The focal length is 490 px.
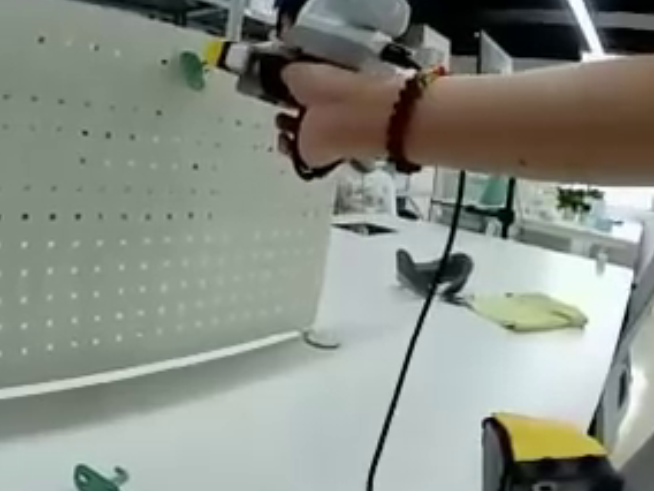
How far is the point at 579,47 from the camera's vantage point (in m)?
5.118

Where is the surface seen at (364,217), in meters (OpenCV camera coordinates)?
(0.163, -0.115, 2.074)

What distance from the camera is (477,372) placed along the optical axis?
65.8 centimetres

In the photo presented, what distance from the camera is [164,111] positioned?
446 mm

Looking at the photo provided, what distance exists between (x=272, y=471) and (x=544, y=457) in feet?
1.121

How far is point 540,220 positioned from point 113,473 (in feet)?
11.363

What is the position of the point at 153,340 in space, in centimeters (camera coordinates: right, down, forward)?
(-18.7, 10.7, 50.6)

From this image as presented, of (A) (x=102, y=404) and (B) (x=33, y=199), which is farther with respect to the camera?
(A) (x=102, y=404)

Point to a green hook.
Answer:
(196, 63)

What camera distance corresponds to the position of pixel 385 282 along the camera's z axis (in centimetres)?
108.5

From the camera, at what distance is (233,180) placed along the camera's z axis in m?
0.539

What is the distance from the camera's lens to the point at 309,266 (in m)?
0.685

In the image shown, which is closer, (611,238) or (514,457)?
(514,457)

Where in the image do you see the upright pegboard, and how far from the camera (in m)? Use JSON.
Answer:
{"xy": [5, 190], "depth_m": 0.342}

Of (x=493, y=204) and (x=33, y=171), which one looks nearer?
(x=33, y=171)

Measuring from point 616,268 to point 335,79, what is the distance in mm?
1822

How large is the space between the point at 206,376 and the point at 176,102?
30.6 centimetres

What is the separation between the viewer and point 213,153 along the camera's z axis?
0.506 m

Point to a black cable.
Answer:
(388, 422)

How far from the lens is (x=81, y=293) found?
425mm
